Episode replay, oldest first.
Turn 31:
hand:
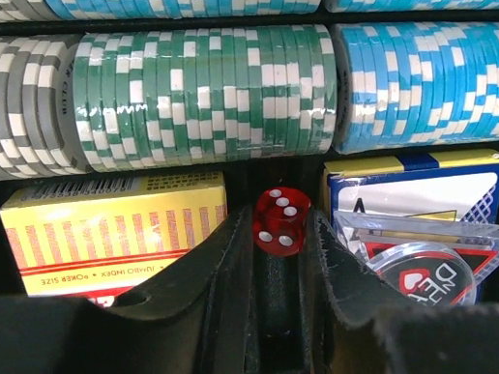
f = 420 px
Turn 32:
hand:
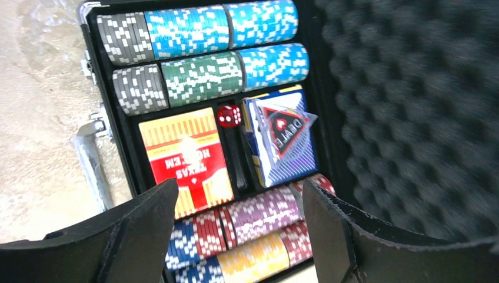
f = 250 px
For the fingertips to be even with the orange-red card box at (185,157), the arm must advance 6.3 centimeters.
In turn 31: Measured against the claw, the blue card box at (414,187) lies right.
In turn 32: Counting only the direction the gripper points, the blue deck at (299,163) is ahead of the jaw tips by 8.2 centimeters.
